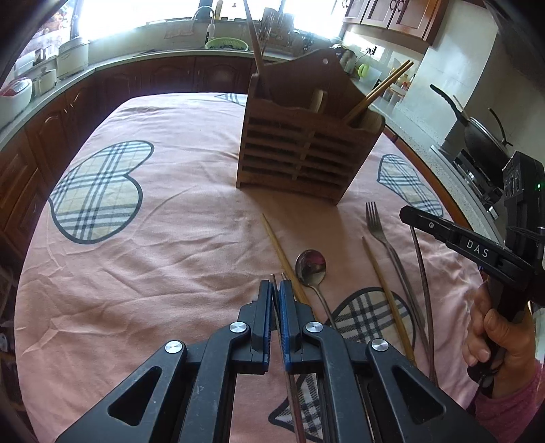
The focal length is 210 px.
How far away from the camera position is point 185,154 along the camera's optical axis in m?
0.276

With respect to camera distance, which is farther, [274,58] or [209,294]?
[274,58]

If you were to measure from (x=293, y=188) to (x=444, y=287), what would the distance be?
27.8 cm

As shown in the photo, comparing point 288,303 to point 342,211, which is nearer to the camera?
point 288,303

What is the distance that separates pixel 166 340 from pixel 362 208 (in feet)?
0.973

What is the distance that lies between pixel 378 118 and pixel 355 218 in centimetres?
14.0

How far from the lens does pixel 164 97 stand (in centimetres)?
40.2

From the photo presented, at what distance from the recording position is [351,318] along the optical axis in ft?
0.619

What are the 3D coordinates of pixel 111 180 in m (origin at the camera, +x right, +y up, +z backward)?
(-0.225, 0.073, -0.217)

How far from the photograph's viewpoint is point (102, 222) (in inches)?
7.03

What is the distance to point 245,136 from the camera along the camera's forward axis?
205 mm

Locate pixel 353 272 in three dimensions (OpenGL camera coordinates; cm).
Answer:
(8.7, -4.4, -22.2)

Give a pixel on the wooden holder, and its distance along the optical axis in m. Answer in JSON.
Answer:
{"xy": [299, 150], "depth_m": 0.218}

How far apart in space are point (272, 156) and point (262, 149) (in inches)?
0.58

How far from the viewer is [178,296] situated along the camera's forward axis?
0.162 meters

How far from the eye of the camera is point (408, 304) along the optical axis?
21.2 centimetres

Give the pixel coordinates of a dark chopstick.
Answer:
(274, 280)

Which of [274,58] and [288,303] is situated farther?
[274,58]

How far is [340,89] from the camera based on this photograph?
0.206 m
